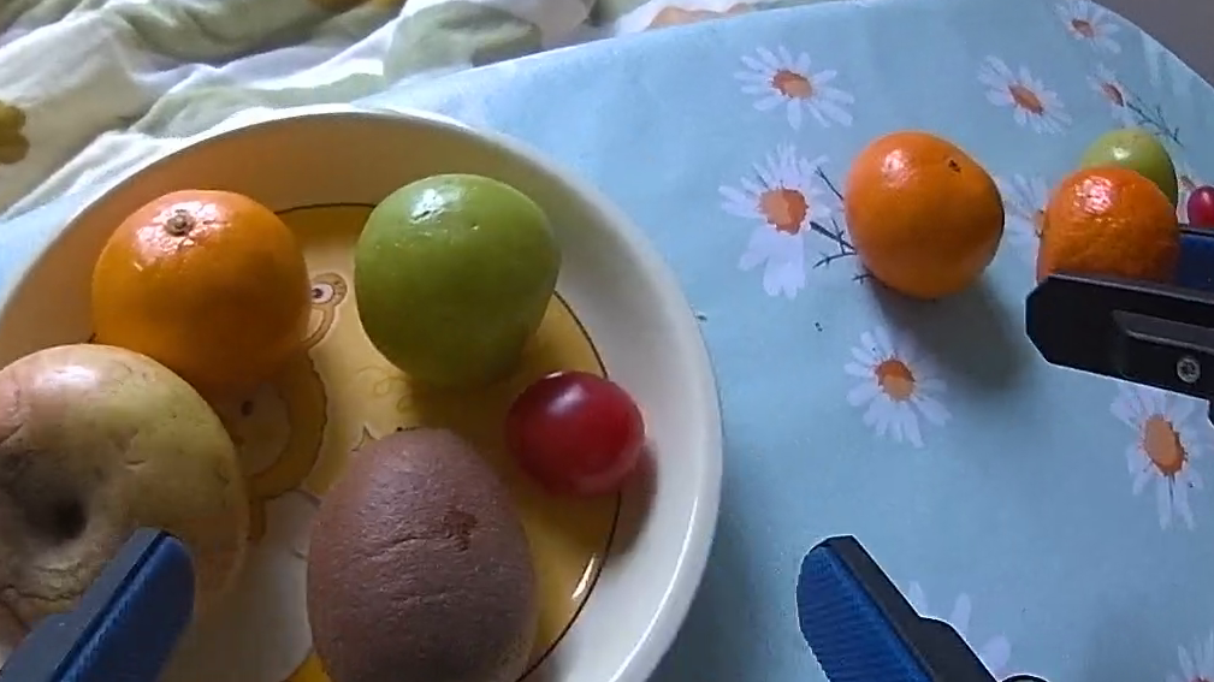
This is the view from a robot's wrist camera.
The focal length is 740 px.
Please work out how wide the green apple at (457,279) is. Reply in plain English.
To grasp the green apple at (457,279), the gripper must open about 4.8 centimeters.
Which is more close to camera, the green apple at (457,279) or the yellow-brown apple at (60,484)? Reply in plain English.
Between the yellow-brown apple at (60,484) and the green apple at (457,279), the nearer to the camera turns out to be the yellow-brown apple.
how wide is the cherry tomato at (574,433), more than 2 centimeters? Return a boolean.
True
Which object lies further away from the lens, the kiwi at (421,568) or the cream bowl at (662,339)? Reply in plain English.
As for the kiwi at (421,568) and the cream bowl at (662,339), the farther away is the cream bowl.
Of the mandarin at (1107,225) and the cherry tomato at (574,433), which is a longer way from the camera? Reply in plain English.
In terms of distance to the camera, between the mandarin at (1107,225) and the cherry tomato at (574,433) the larger belongs to the cherry tomato.
